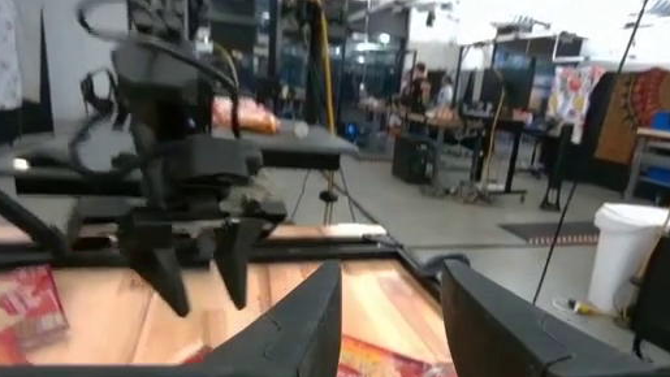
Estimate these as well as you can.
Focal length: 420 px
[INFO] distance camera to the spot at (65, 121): 5091 millimeters.
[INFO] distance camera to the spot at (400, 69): 5254 millimeters.
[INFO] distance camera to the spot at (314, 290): 85 millimeters.
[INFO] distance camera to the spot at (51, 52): 4878 millimeters.
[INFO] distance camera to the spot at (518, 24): 5103 millimeters.
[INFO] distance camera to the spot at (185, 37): 359 millimeters.
